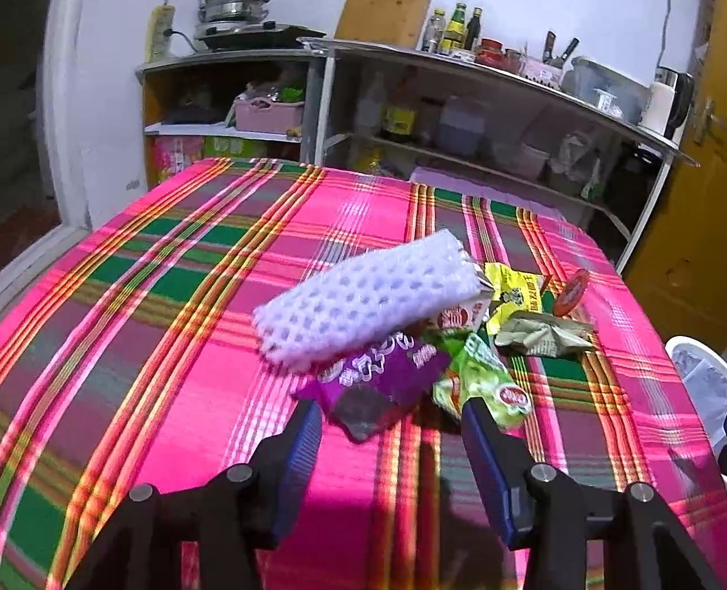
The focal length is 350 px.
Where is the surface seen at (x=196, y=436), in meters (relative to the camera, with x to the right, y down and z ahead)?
(-0.084, 0.068, 0.148)

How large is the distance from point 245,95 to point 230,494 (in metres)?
1.143

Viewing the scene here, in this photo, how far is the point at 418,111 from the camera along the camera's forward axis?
1.108 m

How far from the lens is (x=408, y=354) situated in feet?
0.485

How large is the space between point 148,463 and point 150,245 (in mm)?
209

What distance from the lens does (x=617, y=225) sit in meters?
0.936

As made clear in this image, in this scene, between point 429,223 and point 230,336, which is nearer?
point 230,336

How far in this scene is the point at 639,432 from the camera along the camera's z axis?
167 millimetres

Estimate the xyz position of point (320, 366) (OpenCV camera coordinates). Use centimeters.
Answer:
(-2.1, 3.5, 16.9)

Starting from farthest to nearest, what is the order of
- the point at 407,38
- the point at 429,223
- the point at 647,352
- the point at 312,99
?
the point at 407,38, the point at 312,99, the point at 429,223, the point at 647,352

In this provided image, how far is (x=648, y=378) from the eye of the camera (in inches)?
8.30

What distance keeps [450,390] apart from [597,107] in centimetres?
93.7

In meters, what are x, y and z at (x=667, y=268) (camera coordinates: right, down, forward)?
(1.112, -0.118, 0.919)

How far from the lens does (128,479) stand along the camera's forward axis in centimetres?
12.0

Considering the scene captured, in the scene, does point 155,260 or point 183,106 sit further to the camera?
point 183,106

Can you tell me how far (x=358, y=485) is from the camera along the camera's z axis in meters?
0.140

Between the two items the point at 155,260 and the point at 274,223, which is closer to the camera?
the point at 155,260

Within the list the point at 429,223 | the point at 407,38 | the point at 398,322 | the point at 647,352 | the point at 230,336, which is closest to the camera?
the point at 398,322

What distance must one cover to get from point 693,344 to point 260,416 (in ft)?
1.682

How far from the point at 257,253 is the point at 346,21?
4.027 feet

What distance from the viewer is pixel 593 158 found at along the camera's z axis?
38.30 inches

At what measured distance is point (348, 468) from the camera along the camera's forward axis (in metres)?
0.147

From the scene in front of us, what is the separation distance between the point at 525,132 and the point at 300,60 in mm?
863
